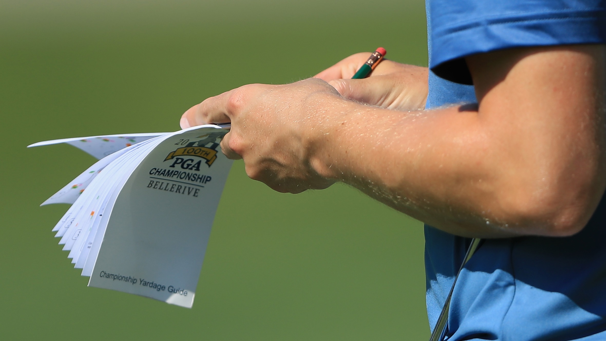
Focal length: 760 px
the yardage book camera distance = 62.6cm.
